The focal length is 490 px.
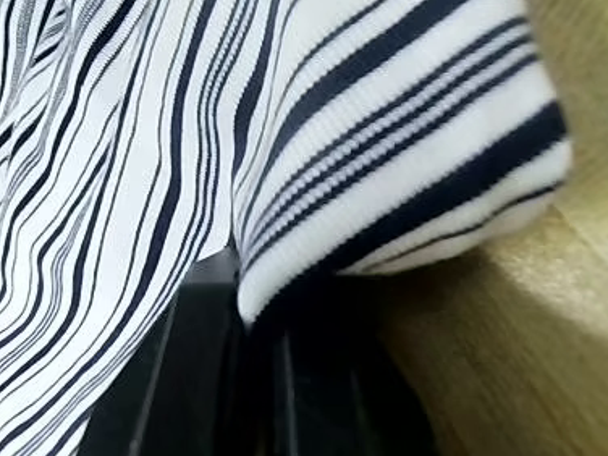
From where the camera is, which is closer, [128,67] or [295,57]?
[295,57]

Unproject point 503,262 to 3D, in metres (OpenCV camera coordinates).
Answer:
(0.029, 0.005, 0.073)

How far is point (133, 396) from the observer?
0.196 ft

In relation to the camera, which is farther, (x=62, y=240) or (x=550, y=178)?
(x=62, y=240)

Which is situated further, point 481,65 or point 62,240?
point 62,240

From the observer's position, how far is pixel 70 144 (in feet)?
0.502

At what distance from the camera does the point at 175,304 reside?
0.215ft

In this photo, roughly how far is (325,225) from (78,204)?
0.108m

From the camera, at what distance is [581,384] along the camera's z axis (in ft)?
0.230

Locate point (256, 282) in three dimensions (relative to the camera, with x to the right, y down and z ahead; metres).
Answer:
(-0.007, 0.007, 0.066)

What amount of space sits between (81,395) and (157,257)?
0.047m

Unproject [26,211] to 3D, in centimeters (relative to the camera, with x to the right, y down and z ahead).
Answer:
(-9.7, -0.6, 16.7)

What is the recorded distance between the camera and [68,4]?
0.168m

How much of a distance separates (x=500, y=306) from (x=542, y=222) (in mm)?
14

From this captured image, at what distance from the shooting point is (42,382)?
5.70 inches

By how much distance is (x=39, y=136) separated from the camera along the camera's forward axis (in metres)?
0.167

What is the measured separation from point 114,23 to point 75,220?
2.45 inches

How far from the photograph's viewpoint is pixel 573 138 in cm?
7.0

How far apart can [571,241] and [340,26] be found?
0.145 ft

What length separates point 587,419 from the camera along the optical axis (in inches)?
2.73

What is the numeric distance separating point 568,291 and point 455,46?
3.8 cm
